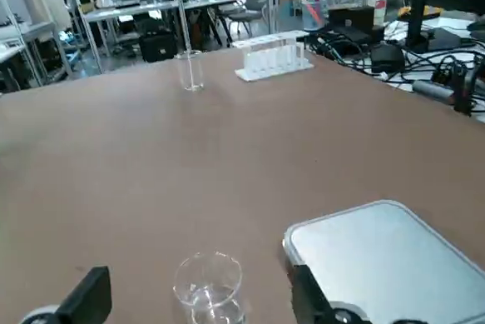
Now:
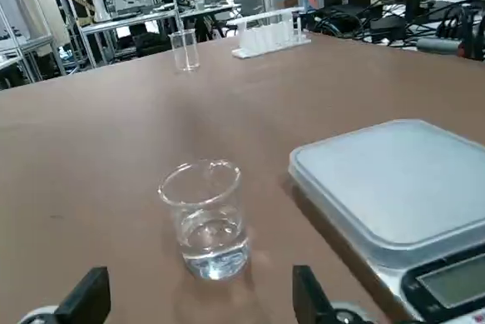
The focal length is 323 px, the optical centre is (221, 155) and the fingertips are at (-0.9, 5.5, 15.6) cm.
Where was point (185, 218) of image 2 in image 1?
[192, 297]
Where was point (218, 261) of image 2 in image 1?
out of view
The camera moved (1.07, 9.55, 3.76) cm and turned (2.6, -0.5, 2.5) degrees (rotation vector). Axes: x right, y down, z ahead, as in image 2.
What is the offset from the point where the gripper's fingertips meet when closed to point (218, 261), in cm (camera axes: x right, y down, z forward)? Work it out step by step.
In image 1: out of view, so can't triangulate
Estimated depth: about 22.9 cm
Right of the camera = (x - centre x) * depth / focal length = (218 - 221) * 22.9 / 323 = -0.2 cm
Down from the camera = (y - centre y) * depth / focal length = (261 - 155) * 22.9 / 323 = 7.5 cm
From the fingertips = (right, down, depth) - fingertips = (-0.2, 7.5, 22.9) - (-0.9, 5.5, 15.6) = (0.7, 2.0, 7.3) cm
Between the fingers? no
